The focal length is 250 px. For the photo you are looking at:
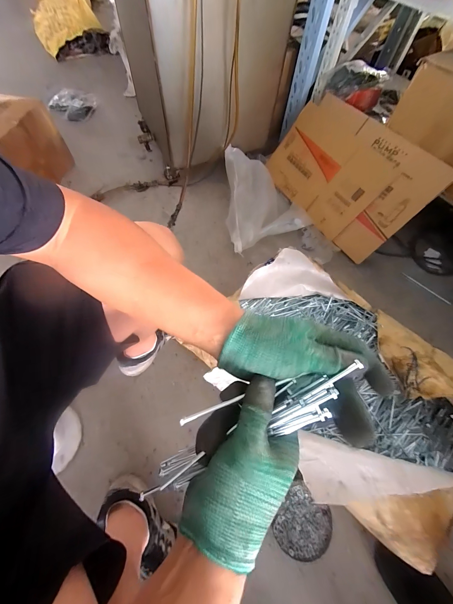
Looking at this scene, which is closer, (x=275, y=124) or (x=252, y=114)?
(x=252, y=114)

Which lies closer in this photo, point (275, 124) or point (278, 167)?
point (278, 167)

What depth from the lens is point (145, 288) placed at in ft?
0.846

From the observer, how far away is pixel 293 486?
65.1 centimetres

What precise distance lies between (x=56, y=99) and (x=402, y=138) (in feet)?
5.845

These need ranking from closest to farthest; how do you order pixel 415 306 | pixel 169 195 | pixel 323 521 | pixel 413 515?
1. pixel 413 515
2. pixel 323 521
3. pixel 415 306
4. pixel 169 195

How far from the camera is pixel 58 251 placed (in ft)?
0.924

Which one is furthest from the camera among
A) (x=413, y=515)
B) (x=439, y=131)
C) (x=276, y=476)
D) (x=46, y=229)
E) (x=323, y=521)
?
(x=439, y=131)

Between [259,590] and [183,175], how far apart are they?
131.6 centimetres

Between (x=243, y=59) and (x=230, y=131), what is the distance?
217 mm

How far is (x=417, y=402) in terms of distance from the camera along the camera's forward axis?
66.0 centimetres

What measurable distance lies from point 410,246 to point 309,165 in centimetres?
52.5

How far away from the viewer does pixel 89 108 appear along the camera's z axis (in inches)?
52.01

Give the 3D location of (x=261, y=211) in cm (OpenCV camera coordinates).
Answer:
(14.3, -38.5, 100.3)

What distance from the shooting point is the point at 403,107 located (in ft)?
2.416

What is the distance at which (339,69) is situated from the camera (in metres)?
0.934

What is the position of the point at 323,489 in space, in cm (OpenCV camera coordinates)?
(20.3, 38.7, 55.4)

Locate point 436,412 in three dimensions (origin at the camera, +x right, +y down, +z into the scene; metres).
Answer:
(0.525, 0.270, 0.652)

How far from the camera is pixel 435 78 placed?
65.1cm

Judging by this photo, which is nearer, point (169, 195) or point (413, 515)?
point (413, 515)

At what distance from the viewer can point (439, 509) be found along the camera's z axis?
0.568m

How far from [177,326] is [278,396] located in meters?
0.125

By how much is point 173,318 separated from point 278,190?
1060mm
